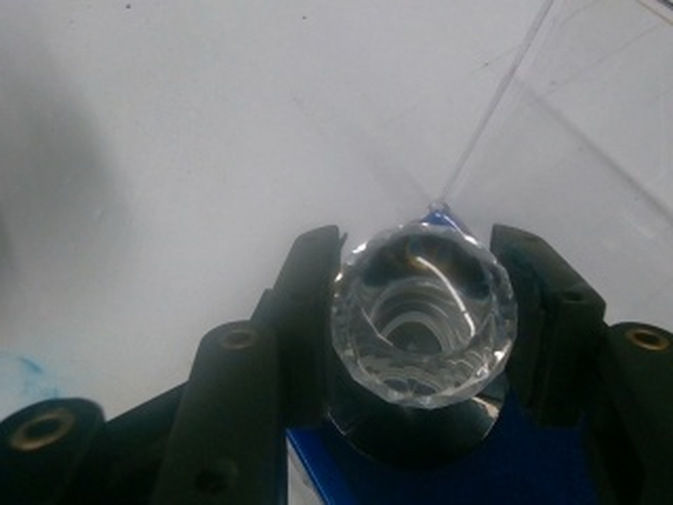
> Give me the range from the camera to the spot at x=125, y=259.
~0.183 m.
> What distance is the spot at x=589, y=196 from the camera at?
~0.170 m.
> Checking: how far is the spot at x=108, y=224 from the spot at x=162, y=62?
~0.090 m.
